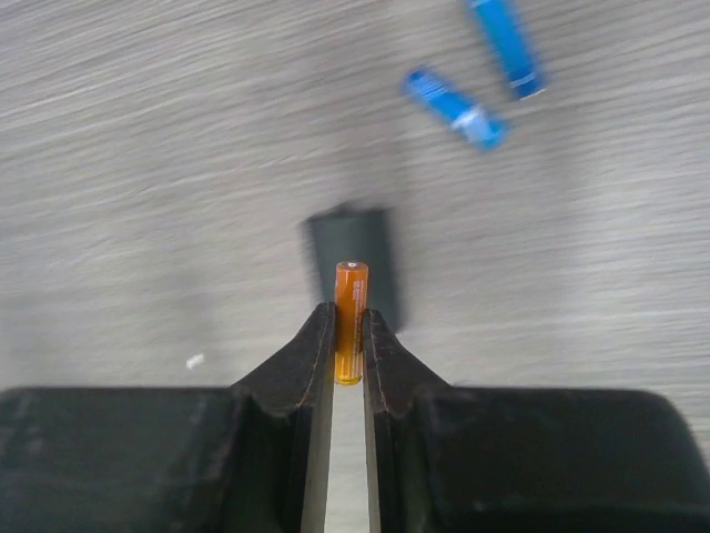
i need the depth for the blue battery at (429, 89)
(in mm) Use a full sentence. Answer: The picture puts the blue battery at (429, 89) at a depth of 162mm.
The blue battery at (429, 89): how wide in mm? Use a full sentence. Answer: For the blue battery at (429, 89), the width is 12mm.
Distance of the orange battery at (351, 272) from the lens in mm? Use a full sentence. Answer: As far as I can tell, the orange battery at (351, 272) is 136mm from the camera.
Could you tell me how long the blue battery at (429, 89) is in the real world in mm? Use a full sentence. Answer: In real life, the blue battery at (429, 89) is about 44mm long.
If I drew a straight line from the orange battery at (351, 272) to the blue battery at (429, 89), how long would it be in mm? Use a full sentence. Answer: The estimated distance from the blue battery at (429, 89) to the orange battery at (351, 272) is 79mm.
